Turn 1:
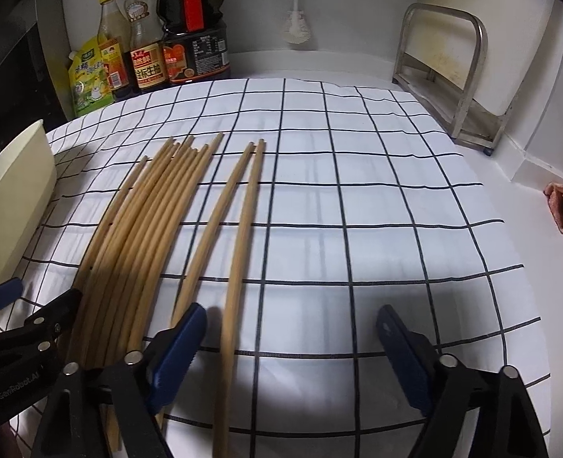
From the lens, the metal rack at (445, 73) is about 20.8 centimetres away.
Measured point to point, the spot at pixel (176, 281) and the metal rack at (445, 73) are 35.6 centimetres apart.
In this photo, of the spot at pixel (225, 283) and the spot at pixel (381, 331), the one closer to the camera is the spot at pixel (381, 331).
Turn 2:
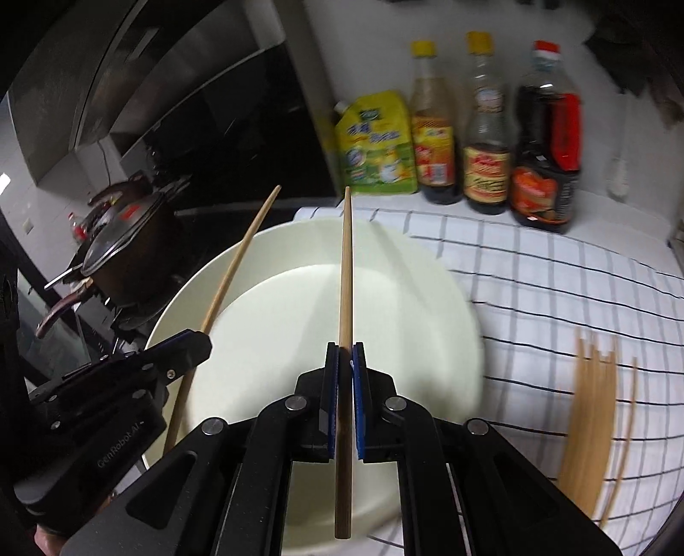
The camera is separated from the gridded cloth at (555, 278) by 22.4 centimetres.
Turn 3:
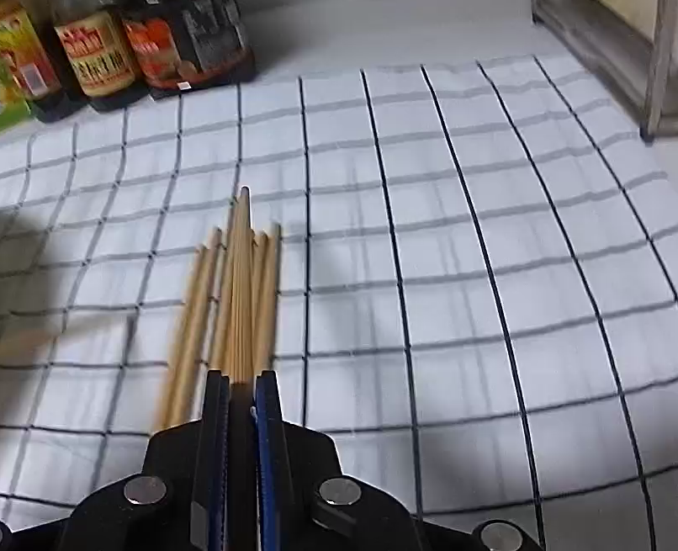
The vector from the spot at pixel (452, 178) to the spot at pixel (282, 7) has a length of 26.8 centimetres.
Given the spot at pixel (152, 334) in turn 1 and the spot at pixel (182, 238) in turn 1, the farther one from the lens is the spot at pixel (182, 238) in turn 1.
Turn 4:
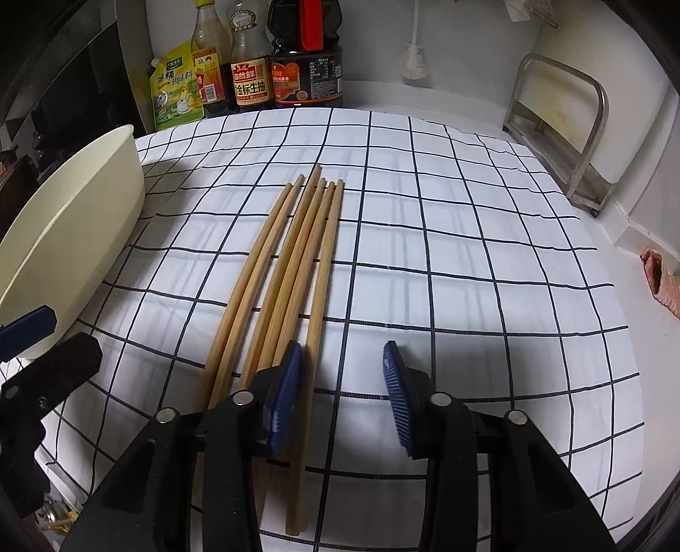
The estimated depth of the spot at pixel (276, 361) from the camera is 12.0 centimetres.
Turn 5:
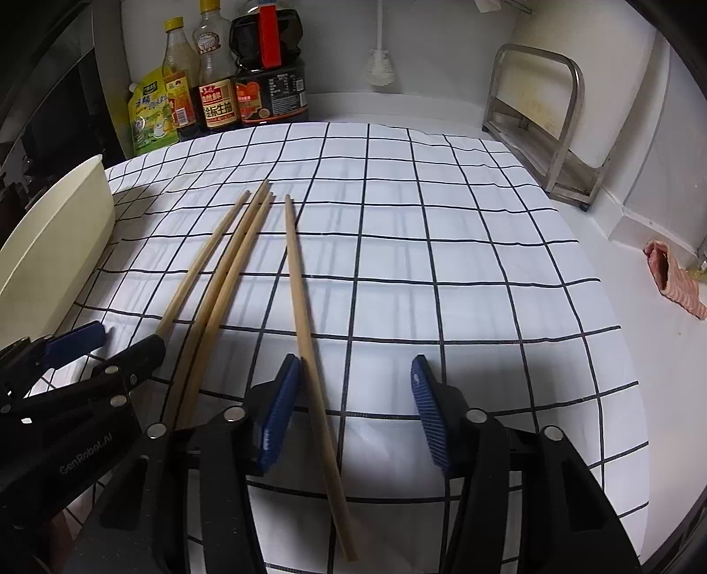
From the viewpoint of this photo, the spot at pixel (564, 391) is 10.6 centimetres away.
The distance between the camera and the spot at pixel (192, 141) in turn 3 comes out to 35.7 centimetres.
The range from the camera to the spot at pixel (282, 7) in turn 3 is 44.3 centimetres.
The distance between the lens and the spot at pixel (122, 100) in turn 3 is 42.4 centimetres.
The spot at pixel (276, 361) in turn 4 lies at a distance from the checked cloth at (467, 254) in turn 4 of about 13.8 centimetres.
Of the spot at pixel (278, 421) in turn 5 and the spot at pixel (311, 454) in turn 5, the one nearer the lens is the spot at pixel (278, 421) in turn 5.
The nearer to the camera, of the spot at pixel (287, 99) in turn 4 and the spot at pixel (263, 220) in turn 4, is the spot at pixel (263, 220) in turn 4.
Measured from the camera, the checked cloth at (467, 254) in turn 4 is 16.3 centimetres away.
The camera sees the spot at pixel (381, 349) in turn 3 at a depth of 23.4 centimetres.
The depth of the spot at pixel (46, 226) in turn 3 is 32.7 centimetres.
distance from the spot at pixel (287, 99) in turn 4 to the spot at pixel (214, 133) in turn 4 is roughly 10.7 centimetres
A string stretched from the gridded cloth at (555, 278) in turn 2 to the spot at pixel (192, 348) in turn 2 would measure 34.0 centimetres.
